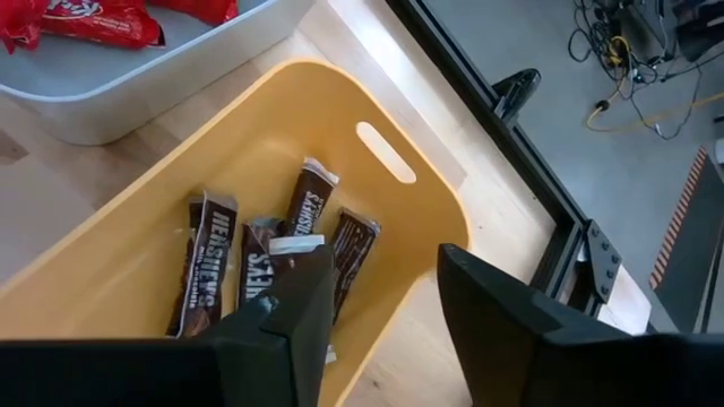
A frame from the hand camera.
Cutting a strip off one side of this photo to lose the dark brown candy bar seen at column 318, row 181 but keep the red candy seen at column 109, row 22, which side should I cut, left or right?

Right.

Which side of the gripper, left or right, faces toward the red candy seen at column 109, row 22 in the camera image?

Left.

